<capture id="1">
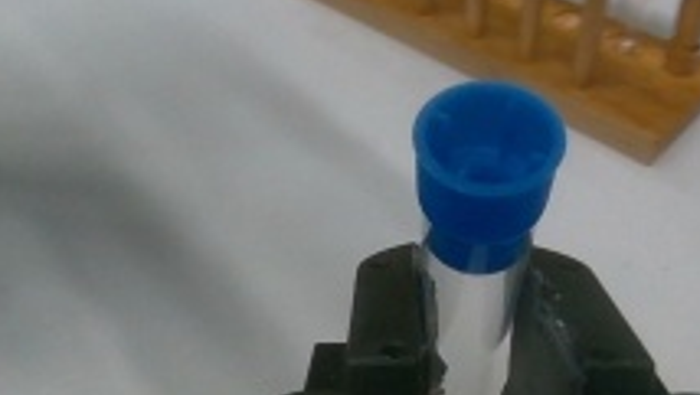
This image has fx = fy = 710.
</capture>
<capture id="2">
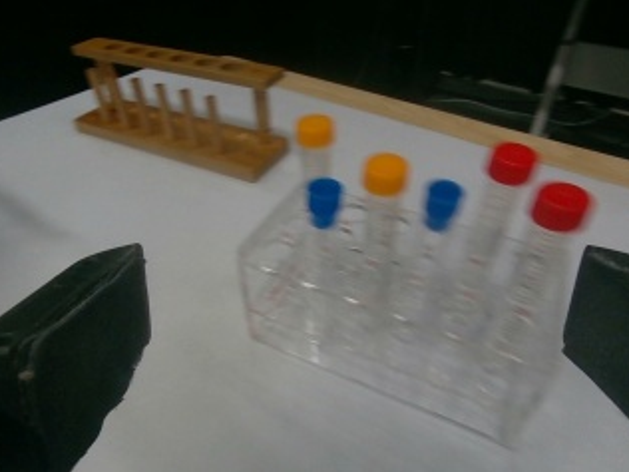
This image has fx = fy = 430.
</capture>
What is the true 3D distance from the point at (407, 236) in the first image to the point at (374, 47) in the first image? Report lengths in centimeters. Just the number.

12.9

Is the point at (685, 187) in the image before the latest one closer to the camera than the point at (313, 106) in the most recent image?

yes

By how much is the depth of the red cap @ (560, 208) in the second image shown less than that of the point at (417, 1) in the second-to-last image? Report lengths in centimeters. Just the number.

19.6

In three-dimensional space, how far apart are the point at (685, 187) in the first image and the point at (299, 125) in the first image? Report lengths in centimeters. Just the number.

17.0

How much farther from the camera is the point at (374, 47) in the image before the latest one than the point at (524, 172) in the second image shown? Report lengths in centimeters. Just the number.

18.6

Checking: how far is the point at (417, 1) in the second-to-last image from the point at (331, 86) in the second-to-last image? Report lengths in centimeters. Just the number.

6.0

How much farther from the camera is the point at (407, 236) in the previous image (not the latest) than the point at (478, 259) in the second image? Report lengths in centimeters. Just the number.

5.9

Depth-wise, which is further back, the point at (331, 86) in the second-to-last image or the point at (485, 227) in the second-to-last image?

point at (331, 86) in the second-to-last image

